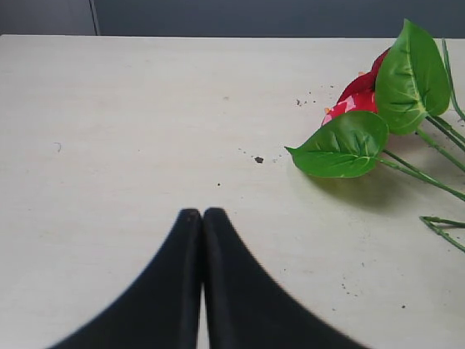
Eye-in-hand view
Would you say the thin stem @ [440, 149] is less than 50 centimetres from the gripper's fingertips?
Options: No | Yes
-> Yes
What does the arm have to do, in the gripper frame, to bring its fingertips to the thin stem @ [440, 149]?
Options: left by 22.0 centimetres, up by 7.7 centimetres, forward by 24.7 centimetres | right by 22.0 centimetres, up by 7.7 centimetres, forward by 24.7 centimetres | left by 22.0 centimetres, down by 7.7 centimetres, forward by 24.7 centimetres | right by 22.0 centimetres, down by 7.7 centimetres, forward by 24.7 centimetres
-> right by 22.0 centimetres, down by 7.7 centimetres, forward by 24.7 centimetres
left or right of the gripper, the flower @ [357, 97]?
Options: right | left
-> right
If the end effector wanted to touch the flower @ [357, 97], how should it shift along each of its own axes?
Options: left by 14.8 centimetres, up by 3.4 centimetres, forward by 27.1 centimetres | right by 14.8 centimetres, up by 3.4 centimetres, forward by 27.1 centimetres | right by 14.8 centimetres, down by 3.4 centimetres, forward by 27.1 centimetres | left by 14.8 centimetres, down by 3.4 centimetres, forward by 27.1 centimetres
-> right by 14.8 centimetres, down by 3.4 centimetres, forward by 27.1 centimetres
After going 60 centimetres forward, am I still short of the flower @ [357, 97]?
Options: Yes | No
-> No
